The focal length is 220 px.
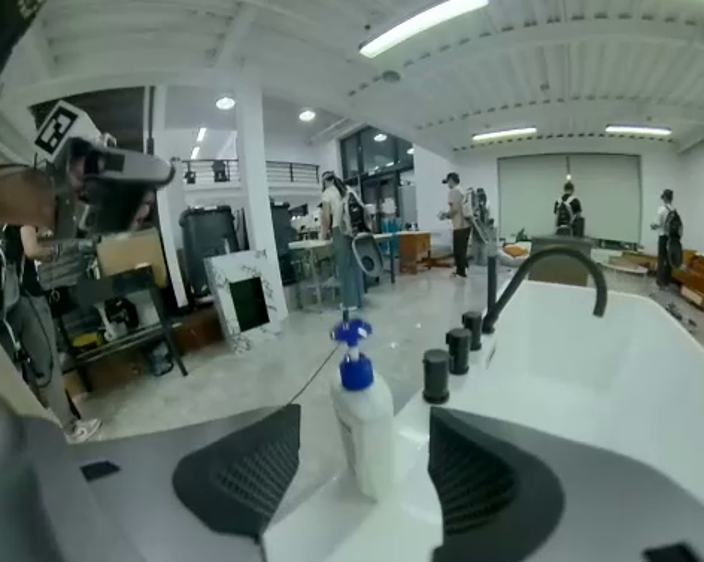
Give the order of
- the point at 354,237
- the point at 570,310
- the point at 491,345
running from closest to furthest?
1. the point at 491,345
2. the point at 570,310
3. the point at 354,237

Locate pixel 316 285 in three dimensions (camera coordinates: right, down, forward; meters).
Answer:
(-0.396, 0.049, 2.530)

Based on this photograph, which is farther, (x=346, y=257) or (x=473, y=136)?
(x=473, y=136)

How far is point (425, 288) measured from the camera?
309.1cm

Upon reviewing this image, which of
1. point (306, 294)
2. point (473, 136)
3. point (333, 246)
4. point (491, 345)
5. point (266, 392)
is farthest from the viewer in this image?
point (473, 136)

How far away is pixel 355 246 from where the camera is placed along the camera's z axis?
2253 mm

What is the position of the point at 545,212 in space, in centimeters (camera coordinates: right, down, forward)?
(444.6, -168.0, 414.5)

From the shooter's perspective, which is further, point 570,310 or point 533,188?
point 533,188

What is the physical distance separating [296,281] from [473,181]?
5.169 metres

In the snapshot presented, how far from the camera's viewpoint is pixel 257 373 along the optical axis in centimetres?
142.3

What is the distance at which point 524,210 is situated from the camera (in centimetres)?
449.6

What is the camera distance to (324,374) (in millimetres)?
1367

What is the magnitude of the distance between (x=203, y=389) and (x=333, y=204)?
1.985 metres

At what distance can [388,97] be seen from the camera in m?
2.890

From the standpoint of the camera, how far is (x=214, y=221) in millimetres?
2103

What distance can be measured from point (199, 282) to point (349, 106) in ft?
10.281

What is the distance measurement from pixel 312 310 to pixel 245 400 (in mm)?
1530

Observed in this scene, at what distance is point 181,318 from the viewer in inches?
72.10

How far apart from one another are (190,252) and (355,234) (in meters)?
1.694

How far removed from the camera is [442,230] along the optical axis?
20.003ft

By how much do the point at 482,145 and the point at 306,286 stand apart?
18.111 feet

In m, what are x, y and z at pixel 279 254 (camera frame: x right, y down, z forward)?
(-0.885, -0.334, 2.702)

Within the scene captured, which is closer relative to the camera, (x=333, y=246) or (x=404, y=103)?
(x=333, y=246)
